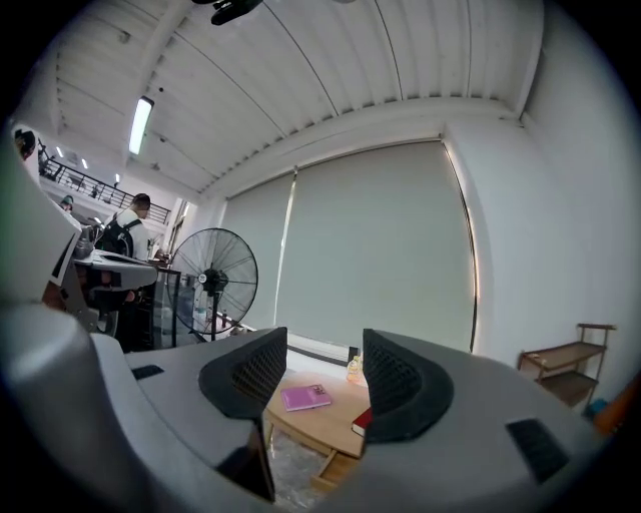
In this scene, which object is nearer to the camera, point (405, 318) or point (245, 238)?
point (405, 318)

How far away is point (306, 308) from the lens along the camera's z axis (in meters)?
1.334

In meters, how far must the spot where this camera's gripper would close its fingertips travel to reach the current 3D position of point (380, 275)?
1.120

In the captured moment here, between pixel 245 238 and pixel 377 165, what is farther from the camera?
pixel 245 238

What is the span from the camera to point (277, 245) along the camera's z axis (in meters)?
1.662

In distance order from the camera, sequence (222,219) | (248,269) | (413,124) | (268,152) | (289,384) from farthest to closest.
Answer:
1. (222,219)
2. (268,152)
3. (413,124)
4. (248,269)
5. (289,384)

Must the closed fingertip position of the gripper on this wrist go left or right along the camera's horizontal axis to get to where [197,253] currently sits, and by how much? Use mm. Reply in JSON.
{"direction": "left", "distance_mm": 941}

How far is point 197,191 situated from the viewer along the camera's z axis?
2.772 meters

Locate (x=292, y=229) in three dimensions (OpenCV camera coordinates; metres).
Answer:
(-0.335, -0.269, 1.609)

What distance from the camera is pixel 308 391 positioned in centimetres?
66.0

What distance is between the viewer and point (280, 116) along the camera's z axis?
1366 mm

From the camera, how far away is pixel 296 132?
1.594m

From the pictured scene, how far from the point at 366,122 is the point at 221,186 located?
2569 mm

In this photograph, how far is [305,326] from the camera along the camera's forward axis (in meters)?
1.297

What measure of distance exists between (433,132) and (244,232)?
2592mm

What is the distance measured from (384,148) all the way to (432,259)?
1218 mm

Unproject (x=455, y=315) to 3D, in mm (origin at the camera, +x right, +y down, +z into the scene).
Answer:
(927, 427, 831)

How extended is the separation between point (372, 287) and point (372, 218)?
22.62 inches

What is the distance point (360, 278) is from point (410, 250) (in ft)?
1.458

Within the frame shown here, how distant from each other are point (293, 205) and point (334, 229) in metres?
0.629

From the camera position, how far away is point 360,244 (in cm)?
125.2

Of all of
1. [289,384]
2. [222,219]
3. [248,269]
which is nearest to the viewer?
[289,384]

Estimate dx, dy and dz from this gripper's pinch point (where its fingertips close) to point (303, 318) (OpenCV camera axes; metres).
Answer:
(-0.175, 0.528, 1.216)

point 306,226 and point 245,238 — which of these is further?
point 245,238

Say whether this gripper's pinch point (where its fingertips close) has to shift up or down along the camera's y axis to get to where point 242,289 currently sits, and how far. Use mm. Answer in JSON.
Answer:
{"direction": "down", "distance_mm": 182}

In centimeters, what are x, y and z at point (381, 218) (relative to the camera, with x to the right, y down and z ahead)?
(48.3, -30.3, 122.0)

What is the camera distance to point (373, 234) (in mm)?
1223
